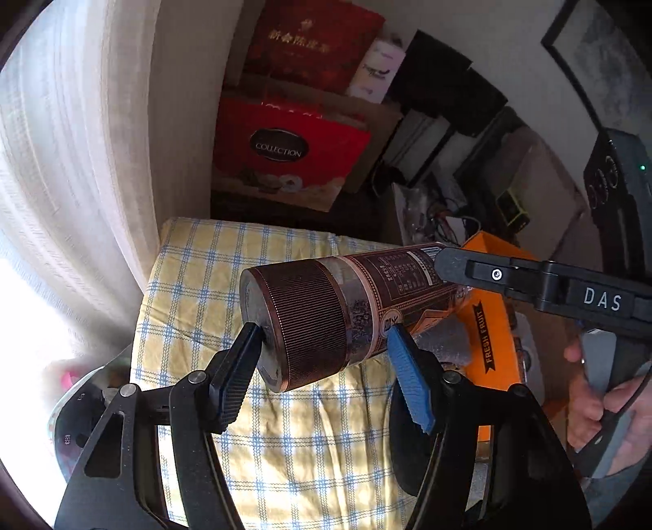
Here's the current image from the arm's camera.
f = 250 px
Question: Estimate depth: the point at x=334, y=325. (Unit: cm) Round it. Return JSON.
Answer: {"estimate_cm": 10}

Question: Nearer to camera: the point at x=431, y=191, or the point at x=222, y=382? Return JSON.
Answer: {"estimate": "point at x=222, y=382"}

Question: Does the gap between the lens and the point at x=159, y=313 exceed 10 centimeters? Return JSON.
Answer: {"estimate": true}

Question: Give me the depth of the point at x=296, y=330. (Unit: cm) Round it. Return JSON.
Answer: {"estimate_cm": 9}

